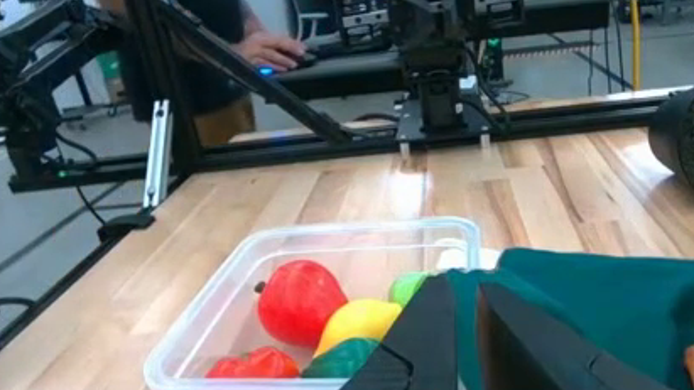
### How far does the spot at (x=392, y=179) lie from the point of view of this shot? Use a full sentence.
Seen from the camera, the spot at (x=392, y=179) lies at a depth of 659 mm.

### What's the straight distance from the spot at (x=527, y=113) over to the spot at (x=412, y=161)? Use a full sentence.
From the spot at (x=527, y=113) to the spot at (x=412, y=161) it is 198 mm.

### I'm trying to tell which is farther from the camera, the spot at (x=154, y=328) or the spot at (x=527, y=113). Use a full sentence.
In this photo, of the spot at (x=154, y=328) and the spot at (x=527, y=113), the more distant one is the spot at (x=527, y=113).

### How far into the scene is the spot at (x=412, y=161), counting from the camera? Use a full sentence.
In camera coordinates, the spot at (x=412, y=161) has a depth of 704 mm.

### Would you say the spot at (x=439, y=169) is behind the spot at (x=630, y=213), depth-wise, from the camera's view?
yes

